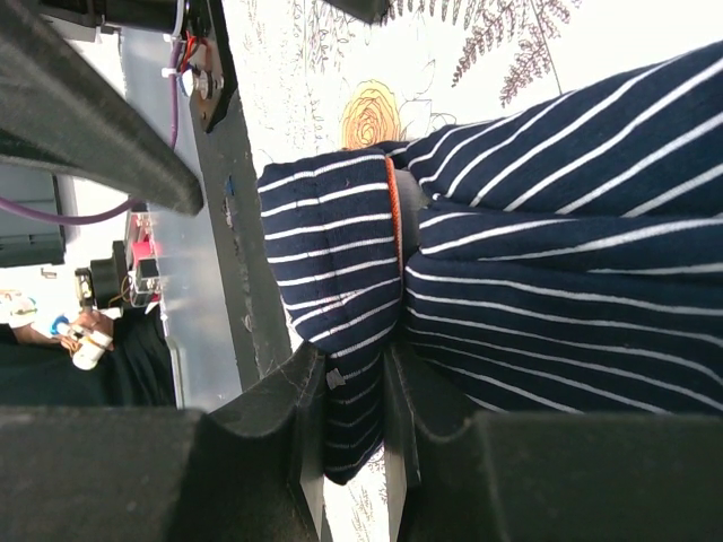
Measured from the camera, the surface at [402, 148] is 13 centimeters away.
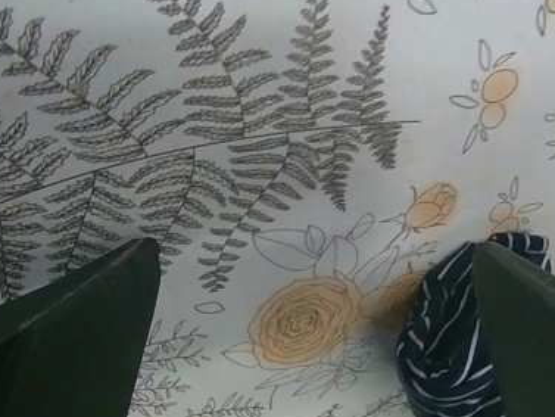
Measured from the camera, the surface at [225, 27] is 13 centimeters away.
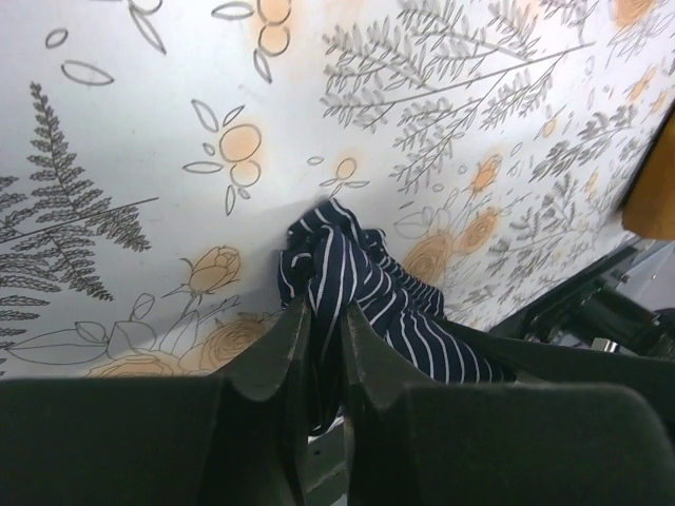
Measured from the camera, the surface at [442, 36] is 14 centimeters away.
